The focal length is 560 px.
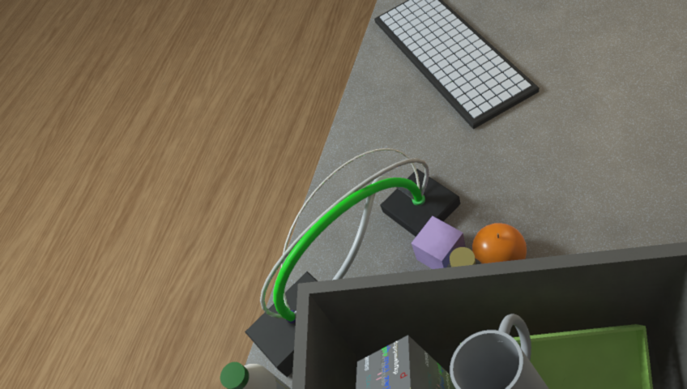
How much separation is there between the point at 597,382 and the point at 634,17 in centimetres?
69.1

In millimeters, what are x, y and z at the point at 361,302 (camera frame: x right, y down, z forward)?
(20, 120, 629)

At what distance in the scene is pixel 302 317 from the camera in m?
0.60

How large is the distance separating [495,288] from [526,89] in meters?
0.47

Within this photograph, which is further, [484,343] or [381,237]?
[381,237]

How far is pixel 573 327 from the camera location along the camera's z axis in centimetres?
68.5

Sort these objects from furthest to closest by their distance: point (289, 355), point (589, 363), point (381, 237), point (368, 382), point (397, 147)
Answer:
1. point (397, 147)
2. point (381, 237)
3. point (289, 355)
4. point (589, 363)
5. point (368, 382)

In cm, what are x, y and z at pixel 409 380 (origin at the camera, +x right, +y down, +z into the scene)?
(5.7, 16.2, 49.1)

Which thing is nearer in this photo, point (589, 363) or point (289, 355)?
point (589, 363)

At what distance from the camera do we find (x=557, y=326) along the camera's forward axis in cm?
68.3

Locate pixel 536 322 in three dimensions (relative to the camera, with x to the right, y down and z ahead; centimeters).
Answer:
(23.1, 15.3, 67.5)

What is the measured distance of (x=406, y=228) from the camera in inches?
34.14

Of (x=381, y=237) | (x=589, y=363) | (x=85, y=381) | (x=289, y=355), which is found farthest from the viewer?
(x=85, y=381)

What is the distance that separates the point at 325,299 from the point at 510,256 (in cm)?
27.4

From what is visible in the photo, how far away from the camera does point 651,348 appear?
692 mm

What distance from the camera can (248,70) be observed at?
2.45 meters

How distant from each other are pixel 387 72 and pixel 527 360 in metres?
0.69

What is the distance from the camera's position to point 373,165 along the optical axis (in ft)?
3.15

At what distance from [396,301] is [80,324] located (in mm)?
1663

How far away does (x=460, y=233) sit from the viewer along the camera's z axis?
0.79 metres

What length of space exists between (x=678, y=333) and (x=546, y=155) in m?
0.36

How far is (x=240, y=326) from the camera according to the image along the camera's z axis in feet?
5.84

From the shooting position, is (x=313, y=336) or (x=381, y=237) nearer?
(x=313, y=336)
